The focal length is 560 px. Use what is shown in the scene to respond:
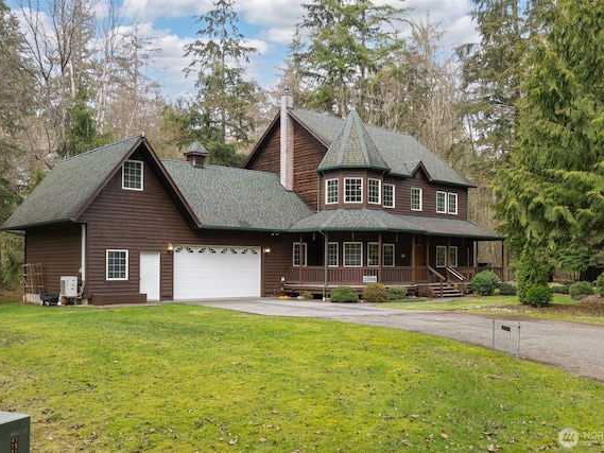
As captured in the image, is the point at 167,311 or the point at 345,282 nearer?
the point at 167,311

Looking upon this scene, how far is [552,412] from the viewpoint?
284 inches

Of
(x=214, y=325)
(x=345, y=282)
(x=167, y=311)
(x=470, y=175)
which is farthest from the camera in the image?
(x=470, y=175)

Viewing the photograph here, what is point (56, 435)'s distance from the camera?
6215 millimetres

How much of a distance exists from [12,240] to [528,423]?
101ft

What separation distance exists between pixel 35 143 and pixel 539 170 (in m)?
30.6

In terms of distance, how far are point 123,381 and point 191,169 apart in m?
19.6

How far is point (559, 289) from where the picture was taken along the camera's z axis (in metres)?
29.6

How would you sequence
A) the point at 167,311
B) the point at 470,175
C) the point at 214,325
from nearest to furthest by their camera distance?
1. the point at 214,325
2. the point at 167,311
3. the point at 470,175

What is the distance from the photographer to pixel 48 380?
27.6 ft

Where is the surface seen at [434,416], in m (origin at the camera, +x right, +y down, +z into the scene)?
(1.65, 2.36, 6.97)

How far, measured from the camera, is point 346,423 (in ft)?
21.9

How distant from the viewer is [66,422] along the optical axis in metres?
6.59

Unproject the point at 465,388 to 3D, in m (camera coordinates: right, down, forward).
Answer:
(2.38, 2.36, 8.13)

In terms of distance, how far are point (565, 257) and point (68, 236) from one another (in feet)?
85.6

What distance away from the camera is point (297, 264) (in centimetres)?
2775

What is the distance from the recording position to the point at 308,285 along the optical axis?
84.3 feet

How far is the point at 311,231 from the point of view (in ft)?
84.5

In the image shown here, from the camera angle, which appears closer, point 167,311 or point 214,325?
point 214,325

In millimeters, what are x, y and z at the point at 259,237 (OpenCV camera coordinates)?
(-1974, 494, 26309)

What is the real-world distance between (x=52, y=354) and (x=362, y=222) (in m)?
16.9

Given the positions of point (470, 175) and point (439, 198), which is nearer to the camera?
point (439, 198)

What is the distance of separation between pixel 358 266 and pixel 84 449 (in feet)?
66.8
